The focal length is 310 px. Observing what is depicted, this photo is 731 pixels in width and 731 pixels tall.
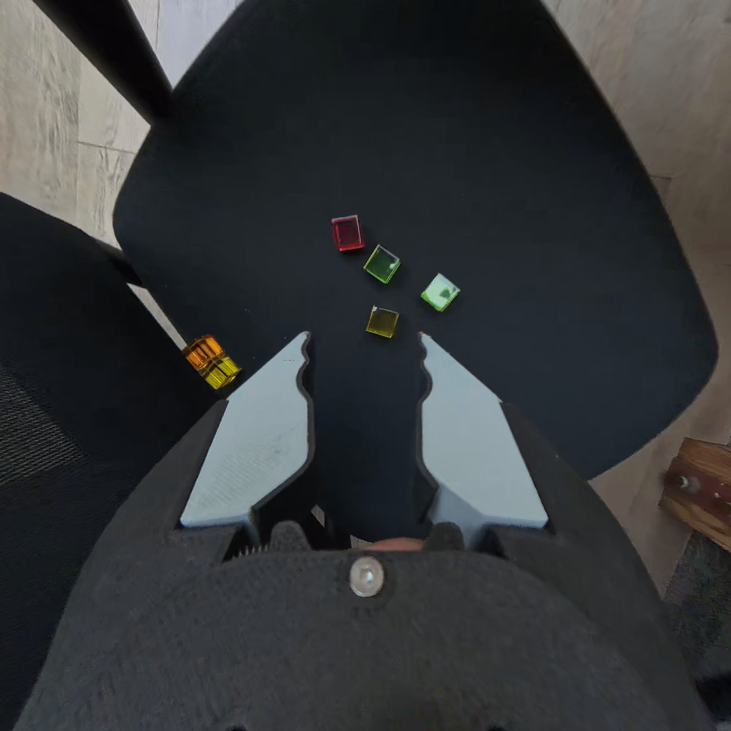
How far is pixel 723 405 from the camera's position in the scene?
748 millimetres

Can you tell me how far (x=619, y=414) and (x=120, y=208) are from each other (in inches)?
20.25

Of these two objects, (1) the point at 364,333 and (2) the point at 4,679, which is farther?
(1) the point at 364,333

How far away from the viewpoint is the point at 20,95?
27.32 inches

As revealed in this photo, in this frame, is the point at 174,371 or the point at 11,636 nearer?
the point at 11,636

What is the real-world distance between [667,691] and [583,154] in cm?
34.8

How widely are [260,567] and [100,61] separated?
0.349 m

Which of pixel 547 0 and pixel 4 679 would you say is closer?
pixel 4 679

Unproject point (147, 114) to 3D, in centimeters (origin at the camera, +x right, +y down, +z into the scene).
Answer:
(-18.9, -21.8, 26.6)

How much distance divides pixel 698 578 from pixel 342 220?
1.286 meters

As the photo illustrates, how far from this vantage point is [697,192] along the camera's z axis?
67.4 centimetres

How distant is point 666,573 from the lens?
0.829 m

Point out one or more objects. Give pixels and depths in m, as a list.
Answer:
- orange cube (203, 350): 0.321 m
- red cube (347, 232): 0.280 m
- black chair seat (474, 178): 0.268 m
- dark green cube (382, 264): 0.284 m
- yellow cube (382, 321): 0.296 m
- light green cube (440, 292): 0.278 m

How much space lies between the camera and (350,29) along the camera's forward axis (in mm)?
247

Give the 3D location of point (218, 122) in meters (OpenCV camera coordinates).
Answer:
(-0.129, -0.213, 0.268)

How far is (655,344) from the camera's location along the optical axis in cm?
27.9

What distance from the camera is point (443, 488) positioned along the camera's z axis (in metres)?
0.068

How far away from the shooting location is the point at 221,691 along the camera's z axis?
0.039 m
